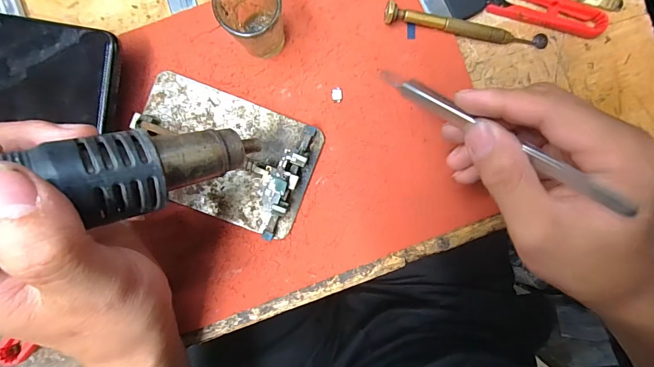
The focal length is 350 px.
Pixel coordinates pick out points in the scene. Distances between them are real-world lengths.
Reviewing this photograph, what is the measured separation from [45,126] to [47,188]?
4.4 cm

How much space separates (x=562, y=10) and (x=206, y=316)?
32.6 centimetres

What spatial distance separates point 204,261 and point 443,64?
0.21 meters

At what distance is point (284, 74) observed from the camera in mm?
240

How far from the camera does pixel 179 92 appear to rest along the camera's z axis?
236mm

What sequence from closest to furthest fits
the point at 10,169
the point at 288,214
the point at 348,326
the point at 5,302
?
the point at 10,169
the point at 5,302
the point at 288,214
the point at 348,326

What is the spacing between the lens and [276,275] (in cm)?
24.0

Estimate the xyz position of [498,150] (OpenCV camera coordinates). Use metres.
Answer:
(0.085, -0.016, 0.166)

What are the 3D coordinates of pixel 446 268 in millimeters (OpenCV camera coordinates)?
(146, 104, 413)

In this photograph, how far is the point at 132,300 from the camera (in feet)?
0.50

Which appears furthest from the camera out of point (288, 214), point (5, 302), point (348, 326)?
point (348, 326)

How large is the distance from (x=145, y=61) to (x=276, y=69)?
87mm

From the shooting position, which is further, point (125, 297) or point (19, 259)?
point (125, 297)

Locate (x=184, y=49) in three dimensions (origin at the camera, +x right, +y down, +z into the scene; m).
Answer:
(-0.095, -0.090, 0.240)

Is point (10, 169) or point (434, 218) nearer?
point (10, 169)

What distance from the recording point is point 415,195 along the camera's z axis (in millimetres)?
240

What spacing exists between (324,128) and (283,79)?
43 mm

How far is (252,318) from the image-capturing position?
246 millimetres

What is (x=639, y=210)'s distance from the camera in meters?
0.14

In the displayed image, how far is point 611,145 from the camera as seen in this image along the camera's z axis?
0.14 m

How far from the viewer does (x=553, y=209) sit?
163 millimetres

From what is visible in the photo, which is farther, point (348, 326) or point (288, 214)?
point (348, 326)

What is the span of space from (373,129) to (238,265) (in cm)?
13.3
